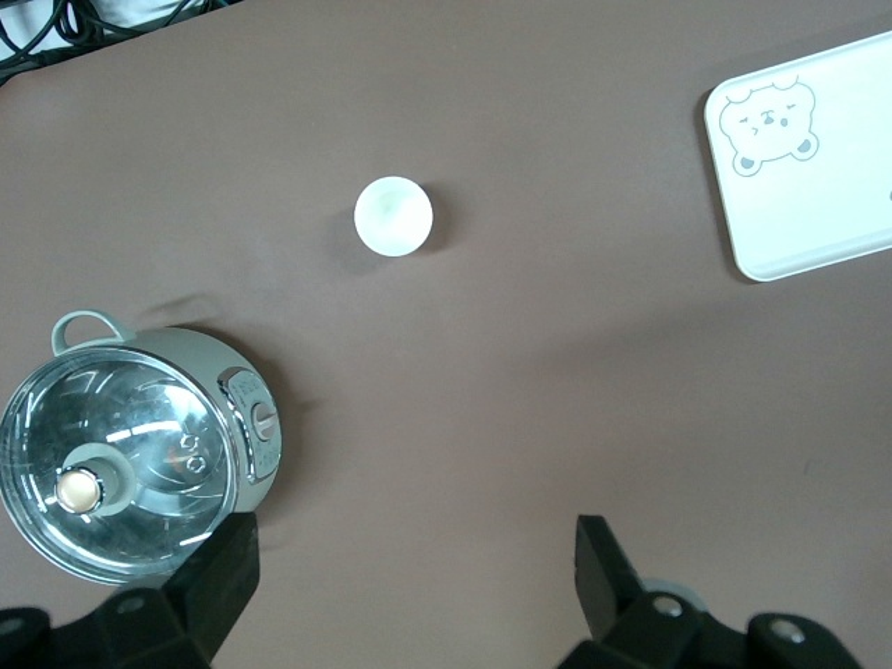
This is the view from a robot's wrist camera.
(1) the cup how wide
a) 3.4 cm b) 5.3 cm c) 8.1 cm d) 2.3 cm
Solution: c) 8.1 cm
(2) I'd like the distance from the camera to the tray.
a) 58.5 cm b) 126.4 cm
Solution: a) 58.5 cm
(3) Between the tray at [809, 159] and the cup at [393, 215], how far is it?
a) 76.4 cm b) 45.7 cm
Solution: b) 45.7 cm
